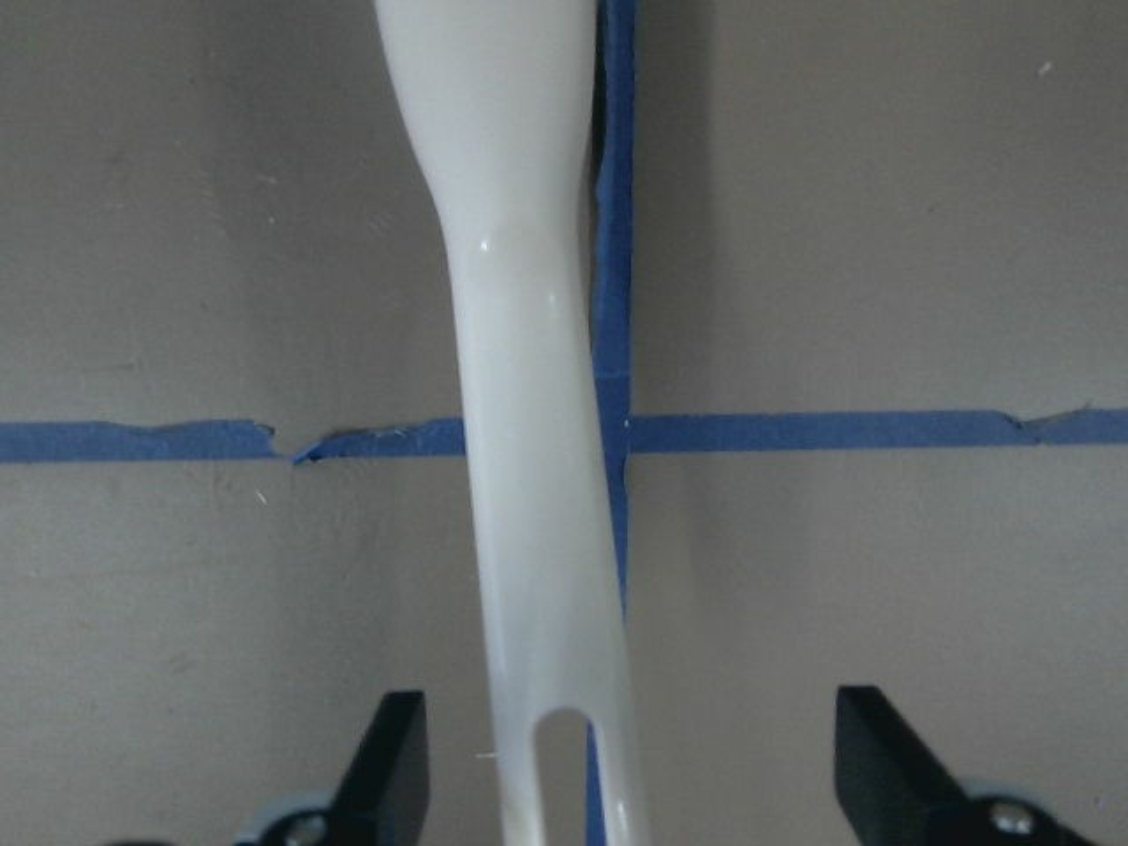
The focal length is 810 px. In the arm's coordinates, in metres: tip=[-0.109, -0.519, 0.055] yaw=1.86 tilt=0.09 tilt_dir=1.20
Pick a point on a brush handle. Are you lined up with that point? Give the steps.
Brush handle: pixel (490, 74)
Going straight down, the gripper lands at: (629, 724)
Error right in the image ≈ -0.024 m
Error up in the image ≈ 0.120 m
Image right, in the arm's axes = (cos(yaw), sin(yaw)) = (cos(1.86), sin(1.86)) = (-0.285, 0.958)
Image up, in the arm's axes = (-sin(yaw), cos(yaw)) = (-0.958, -0.285)
Move = error right × image right + error up × image up = -0.024 × (-0.285, 0.958) + 0.120 × (-0.958, -0.285) = (-0.108, -0.057) m
New position = tip + move = (-0.109, -0.519) + (-0.108, -0.057) = (-0.217, -0.576) m
Length of the move = √((-0.108)² + (-0.057)²) = 0.122 m
Lined up (within 0.02 m)? 0.122 ≥ 0.02, so no
